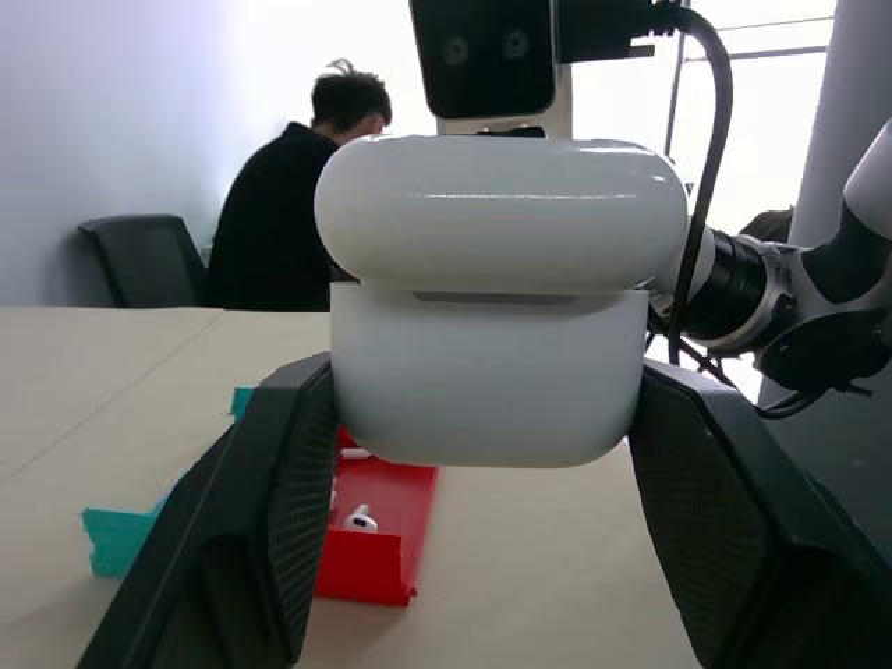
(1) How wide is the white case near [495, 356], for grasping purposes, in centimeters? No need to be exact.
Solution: 5 centimeters
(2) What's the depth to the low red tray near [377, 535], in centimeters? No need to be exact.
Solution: 24 centimeters
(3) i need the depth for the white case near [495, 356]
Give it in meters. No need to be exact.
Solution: 0.08 meters
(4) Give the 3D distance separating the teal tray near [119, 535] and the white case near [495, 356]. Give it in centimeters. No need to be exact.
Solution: 26 centimeters
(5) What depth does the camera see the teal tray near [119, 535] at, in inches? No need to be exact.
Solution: 10 inches
